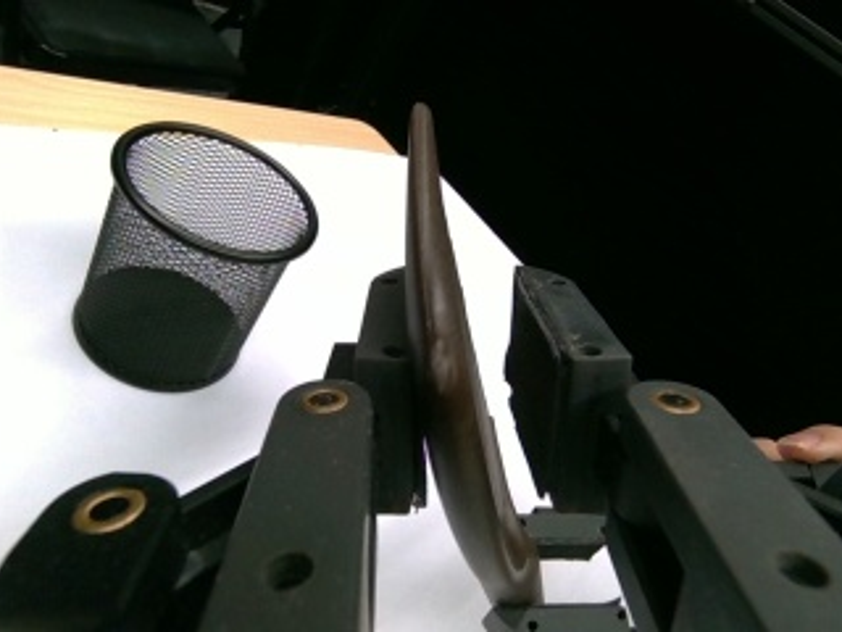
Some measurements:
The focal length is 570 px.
the cup width, estimated (centimeters)	7.4
real length of the cup (centimeters)	12.8
